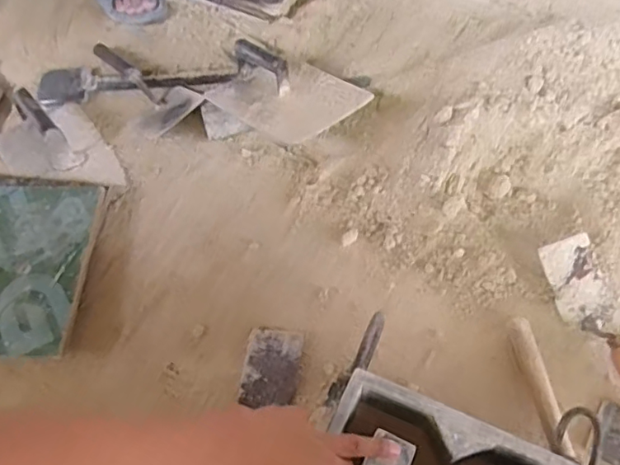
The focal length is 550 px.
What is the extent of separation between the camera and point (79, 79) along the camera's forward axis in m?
0.947

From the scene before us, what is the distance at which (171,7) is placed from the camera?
41.14 inches

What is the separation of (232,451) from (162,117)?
0.645m

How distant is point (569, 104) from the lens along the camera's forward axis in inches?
30.77

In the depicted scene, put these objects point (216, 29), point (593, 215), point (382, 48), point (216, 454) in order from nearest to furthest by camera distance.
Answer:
point (216, 454), point (593, 215), point (382, 48), point (216, 29)

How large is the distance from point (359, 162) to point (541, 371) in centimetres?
37.6

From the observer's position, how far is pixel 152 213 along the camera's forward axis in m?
0.818

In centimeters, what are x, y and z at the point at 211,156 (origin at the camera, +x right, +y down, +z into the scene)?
(-15.5, -12.0, 86.6)

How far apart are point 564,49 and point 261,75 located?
17.77 inches

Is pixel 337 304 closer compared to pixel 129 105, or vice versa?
pixel 337 304

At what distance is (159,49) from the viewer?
100.5 cm

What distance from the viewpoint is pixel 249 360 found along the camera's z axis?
0.688m

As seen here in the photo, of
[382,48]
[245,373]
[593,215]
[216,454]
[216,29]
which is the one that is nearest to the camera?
[216,454]

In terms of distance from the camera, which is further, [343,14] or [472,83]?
[343,14]

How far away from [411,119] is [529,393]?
41.3 centimetres

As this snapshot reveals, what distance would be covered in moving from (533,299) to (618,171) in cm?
23.9

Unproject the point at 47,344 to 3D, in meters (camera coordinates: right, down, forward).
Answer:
(-0.325, 0.138, 0.683)

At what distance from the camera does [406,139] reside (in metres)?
0.806

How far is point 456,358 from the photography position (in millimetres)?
682

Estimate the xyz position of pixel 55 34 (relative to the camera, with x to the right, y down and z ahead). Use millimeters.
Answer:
(-467, -364, 1013)

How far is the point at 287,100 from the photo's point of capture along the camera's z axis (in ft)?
2.657

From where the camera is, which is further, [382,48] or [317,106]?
[382,48]

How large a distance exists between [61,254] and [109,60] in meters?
0.397
